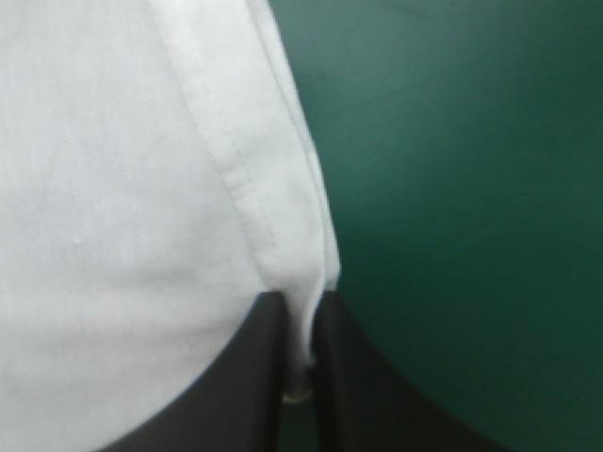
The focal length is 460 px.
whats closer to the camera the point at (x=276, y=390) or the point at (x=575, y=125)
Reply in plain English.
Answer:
Looking at the point at (x=276, y=390) and the point at (x=575, y=125), what sits nearer the lens is the point at (x=276, y=390).
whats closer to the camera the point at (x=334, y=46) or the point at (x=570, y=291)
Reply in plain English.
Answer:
Looking at the point at (x=334, y=46) and the point at (x=570, y=291), what sits nearer the lens is the point at (x=334, y=46).
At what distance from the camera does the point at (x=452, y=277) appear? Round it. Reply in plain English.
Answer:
The point at (x=452, y=277) lies at roughly 12 cm from the camera.
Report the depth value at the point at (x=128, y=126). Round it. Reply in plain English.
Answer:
Seen from the camera, the point at (x=128, y=126) lies at a depth of 11 cm.
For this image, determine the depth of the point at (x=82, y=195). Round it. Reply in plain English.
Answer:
Along the camera's viewing axis, the point at (x=82, y=195) is 11 cm out.
